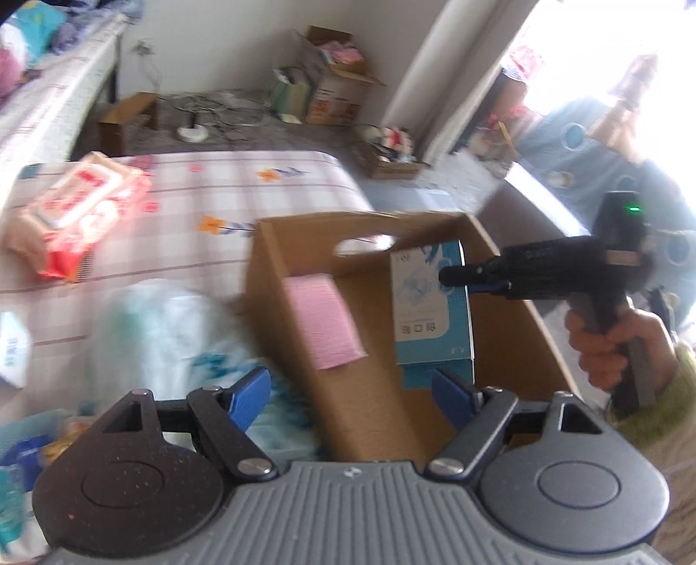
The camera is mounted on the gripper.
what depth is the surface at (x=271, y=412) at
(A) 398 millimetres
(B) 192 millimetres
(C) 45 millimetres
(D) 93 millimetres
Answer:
B
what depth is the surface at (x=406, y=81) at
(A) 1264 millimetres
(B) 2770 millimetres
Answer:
A
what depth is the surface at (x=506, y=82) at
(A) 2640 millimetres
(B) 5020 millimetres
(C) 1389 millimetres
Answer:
C
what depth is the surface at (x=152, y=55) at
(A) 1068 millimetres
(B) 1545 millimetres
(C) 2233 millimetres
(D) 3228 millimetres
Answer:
A
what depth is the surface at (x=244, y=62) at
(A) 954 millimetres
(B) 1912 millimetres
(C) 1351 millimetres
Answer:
C
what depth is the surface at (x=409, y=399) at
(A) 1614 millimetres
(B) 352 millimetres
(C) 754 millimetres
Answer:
B
